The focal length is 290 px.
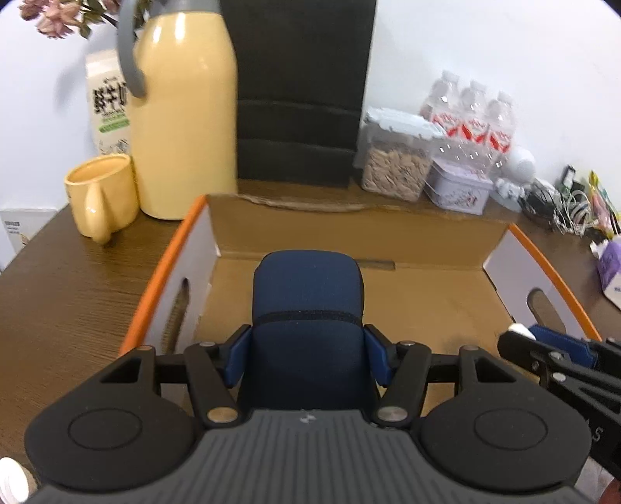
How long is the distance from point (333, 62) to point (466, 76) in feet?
0.926

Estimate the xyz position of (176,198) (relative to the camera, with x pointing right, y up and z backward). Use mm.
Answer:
(-154, 71, -310)

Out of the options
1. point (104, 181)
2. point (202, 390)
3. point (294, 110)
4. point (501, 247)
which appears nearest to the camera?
point (202, 390)

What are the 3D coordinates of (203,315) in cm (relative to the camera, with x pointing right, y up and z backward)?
(-8.5, -4.6, -22.2)

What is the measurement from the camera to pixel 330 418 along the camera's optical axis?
0.059 metres

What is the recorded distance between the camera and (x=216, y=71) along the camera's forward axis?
25.2 cm

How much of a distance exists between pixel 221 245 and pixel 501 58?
59.9 cm

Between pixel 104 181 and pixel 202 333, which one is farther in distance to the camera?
pixel 104 181

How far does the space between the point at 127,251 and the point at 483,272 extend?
1.347 feet

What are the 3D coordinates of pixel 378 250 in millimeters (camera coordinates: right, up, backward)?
(70, 9, -285)

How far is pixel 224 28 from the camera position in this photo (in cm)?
24.3

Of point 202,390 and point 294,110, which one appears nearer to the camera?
point 202,390

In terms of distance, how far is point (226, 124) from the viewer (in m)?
0.303

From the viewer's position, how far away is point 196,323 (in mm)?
210

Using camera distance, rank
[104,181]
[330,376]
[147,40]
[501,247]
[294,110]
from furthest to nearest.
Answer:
[294,110] → [501,247] → [104,181] → [147,40] → [330,376]

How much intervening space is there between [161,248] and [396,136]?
340 millimetres

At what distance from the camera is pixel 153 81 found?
0.220 metres

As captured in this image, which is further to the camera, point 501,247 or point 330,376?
point 501,247

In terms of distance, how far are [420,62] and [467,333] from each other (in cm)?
45.6

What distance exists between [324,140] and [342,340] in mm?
344

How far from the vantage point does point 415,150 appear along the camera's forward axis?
1.251ft

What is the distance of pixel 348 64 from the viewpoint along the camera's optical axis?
328 millimetres

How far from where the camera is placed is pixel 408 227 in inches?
10.49
